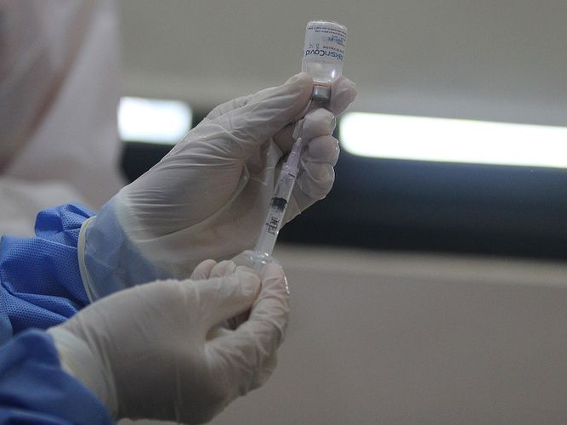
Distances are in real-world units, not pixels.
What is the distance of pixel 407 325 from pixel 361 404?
0.38 meters

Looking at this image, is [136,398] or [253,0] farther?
[253,0]

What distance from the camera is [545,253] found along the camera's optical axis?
2.31m

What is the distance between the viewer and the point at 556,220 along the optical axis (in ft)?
7.42

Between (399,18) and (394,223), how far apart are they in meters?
0.70

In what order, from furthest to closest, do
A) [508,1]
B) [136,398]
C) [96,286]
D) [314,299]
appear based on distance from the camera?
[314,299]
[508,1]
[96,286]
[136,398]

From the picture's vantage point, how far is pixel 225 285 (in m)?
0.80

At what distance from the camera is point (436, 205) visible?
2.30 m

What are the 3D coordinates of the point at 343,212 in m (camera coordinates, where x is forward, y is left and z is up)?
(2.33, -0.20, 0.00)

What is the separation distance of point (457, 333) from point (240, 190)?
4.14 ft

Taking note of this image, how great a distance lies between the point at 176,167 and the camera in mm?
950

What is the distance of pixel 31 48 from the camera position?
1876 millimetres

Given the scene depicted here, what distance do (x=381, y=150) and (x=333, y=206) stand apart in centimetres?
25

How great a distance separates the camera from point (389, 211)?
2.32m

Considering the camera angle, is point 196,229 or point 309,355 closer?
point 196,229

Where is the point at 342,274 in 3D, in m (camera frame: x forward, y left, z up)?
(2.21, -0.19, -0.20)

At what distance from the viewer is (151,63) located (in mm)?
2375

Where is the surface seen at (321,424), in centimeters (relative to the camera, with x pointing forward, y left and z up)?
(168, -9, -52)

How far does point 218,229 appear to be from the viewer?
1.01 meters

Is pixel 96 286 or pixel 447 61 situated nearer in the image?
pixel 96 286

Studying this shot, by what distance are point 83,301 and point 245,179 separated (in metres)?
0.29

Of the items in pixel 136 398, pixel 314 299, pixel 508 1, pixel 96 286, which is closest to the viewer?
pixel 136 398

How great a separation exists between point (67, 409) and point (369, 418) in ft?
4.05
